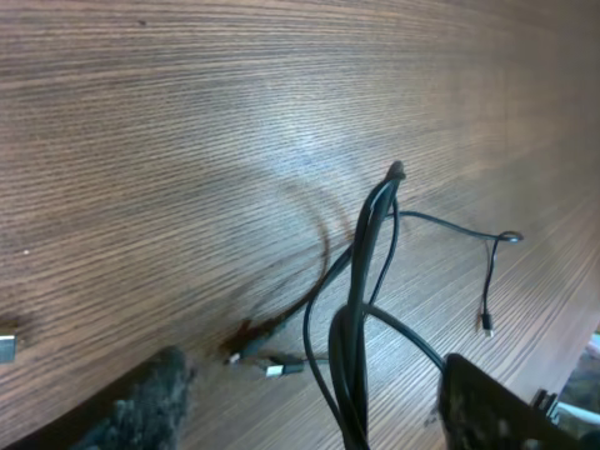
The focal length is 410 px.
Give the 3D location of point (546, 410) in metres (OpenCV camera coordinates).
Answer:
(0.333, 0.251, 0.526)

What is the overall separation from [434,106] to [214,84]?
19.8 cm

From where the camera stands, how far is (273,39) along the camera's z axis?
215mm

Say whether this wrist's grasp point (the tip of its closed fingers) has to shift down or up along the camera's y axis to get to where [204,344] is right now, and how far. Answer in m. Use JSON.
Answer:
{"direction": "down", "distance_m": 0.025}

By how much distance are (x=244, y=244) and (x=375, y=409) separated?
175mm

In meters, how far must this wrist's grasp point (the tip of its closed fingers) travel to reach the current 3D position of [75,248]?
0.116

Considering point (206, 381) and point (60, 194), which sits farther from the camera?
point (206, 381)

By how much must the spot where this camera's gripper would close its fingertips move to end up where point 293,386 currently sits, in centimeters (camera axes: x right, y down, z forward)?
(-0.7, 6.3, 14.7)

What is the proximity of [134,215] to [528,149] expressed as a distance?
17.64 inches

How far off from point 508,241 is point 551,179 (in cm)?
15.6

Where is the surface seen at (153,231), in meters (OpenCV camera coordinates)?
(-0.064, 0.003, 0.181)

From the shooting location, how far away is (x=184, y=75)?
0.608ft

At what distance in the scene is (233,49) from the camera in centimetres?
20.0

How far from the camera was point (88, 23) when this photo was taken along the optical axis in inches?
6.25

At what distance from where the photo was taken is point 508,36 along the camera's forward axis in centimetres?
40.5

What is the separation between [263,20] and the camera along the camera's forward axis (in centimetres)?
21.0

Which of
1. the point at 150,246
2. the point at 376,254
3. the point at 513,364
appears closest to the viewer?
the point at 150,246

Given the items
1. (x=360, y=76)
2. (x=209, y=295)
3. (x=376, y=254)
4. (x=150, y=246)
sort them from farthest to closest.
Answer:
(x=376, y=254), (x=360, y=76), (x=209, y=295), (x=150, y=246)

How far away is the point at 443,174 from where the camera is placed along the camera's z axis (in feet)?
1.110

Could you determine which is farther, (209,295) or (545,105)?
(545,105)

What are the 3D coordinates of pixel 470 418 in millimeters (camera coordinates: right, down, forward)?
(33, 37, 76)

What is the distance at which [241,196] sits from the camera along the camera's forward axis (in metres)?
0.210

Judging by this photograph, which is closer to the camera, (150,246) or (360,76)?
(150,246)

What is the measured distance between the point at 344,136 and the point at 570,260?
0.536 meters

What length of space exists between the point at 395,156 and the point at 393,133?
0.017 metres

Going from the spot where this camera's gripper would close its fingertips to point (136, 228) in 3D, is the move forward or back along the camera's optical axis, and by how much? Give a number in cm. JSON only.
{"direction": "forward", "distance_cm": 8.1}

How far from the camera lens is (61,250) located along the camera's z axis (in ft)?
0.520
